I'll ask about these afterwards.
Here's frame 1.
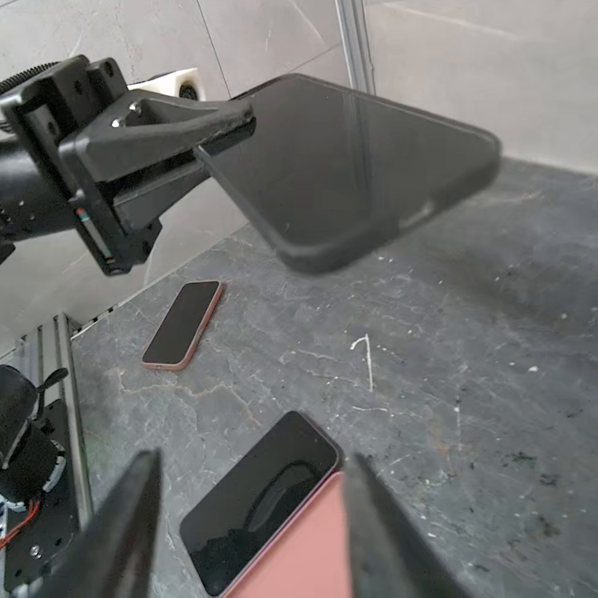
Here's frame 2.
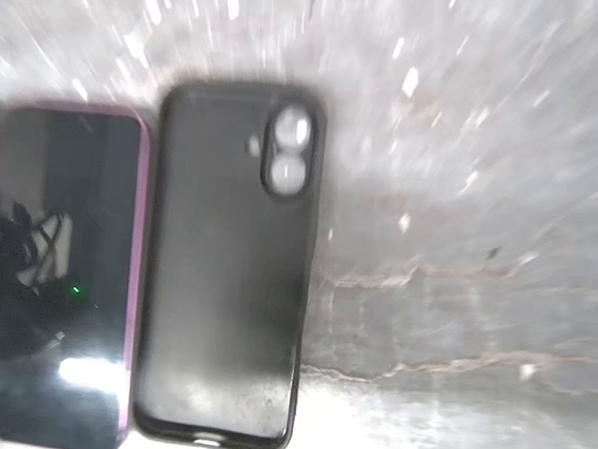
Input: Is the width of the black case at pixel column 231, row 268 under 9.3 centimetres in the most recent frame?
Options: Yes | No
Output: Yes
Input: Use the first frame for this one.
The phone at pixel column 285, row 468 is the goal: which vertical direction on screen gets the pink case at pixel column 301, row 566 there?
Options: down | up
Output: up
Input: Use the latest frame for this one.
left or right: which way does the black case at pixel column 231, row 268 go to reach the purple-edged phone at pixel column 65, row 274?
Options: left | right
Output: left
